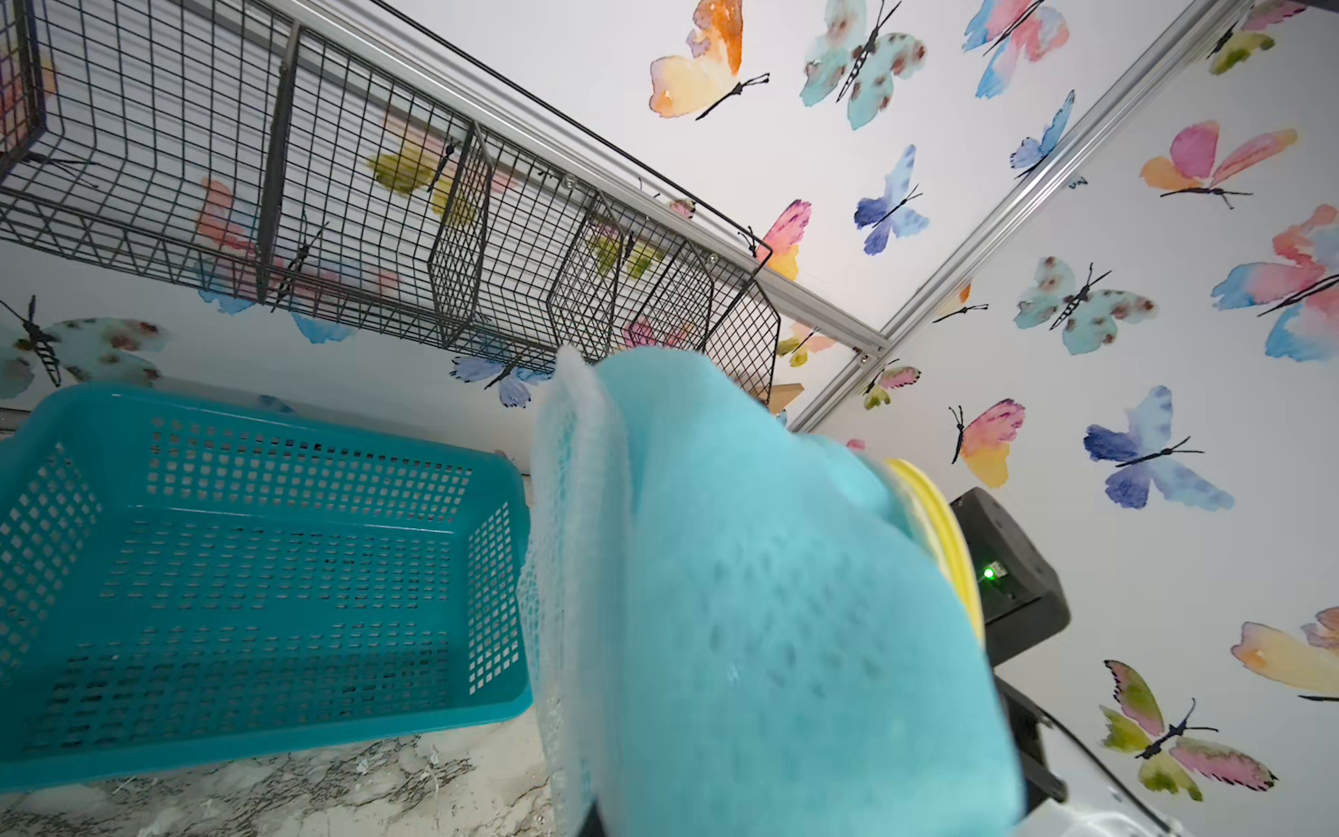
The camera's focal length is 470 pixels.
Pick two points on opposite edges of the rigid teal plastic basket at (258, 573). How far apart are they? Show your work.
Actual size: about 25.9 cm
Opposite edges: (261, 411), (265, 753)
Size in pixels = sqrt((265 - 261)^2 + (753 - 411)^2) = 342 px
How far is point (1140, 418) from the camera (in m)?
0.567
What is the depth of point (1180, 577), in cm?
53.0
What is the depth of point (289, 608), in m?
0.423
